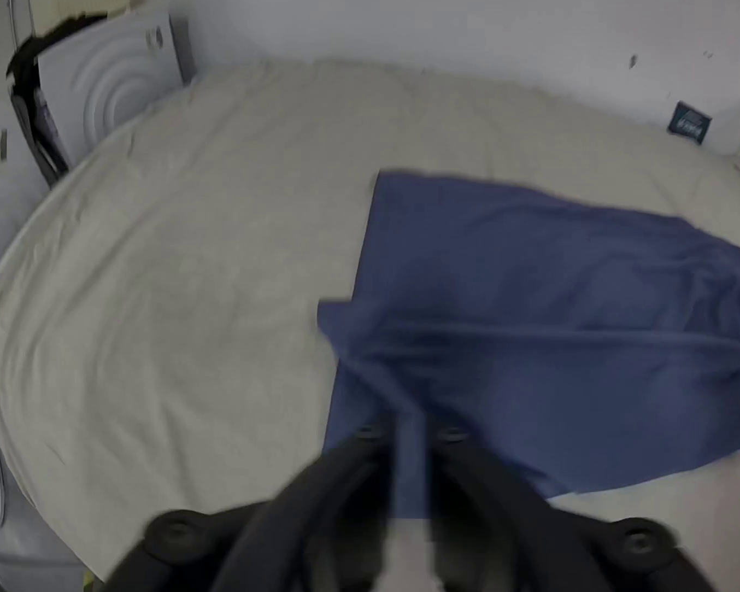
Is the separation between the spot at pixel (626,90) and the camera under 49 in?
Yes.

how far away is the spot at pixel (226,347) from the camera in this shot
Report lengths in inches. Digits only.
9.3

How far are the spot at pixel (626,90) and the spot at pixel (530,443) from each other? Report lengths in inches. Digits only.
43.0

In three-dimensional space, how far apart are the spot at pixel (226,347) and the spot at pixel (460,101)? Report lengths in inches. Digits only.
23.0

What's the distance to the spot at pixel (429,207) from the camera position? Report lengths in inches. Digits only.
12.3

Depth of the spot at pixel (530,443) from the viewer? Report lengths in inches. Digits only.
6.8

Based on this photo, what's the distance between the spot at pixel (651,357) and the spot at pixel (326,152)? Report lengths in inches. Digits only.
17.3

